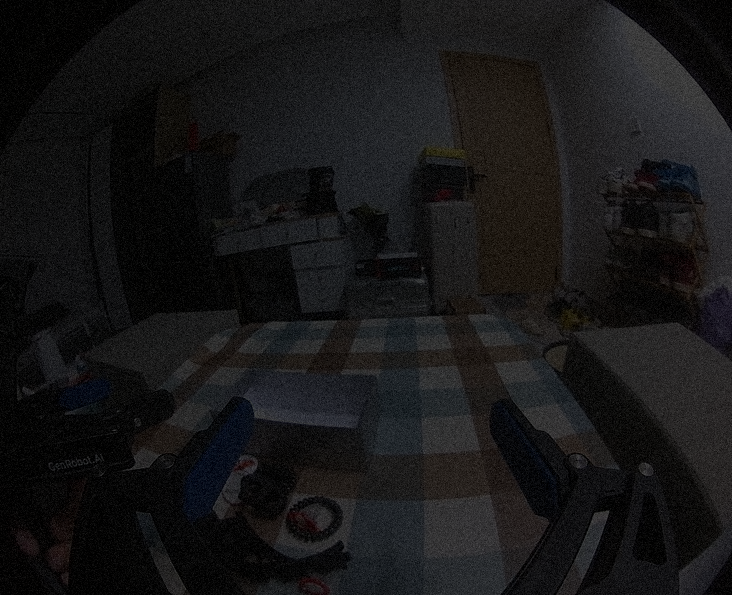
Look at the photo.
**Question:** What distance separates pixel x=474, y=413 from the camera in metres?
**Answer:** 0.33 m

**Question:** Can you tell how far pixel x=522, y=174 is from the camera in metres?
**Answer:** 1.80 m

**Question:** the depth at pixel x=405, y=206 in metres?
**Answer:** 1.99 m

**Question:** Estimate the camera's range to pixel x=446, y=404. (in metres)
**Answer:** 0.35 m

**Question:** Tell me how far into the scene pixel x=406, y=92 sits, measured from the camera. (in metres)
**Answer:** 1.66 m

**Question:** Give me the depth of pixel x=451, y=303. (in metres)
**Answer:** 1.55 m

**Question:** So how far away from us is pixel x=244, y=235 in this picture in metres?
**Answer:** 1.70 m

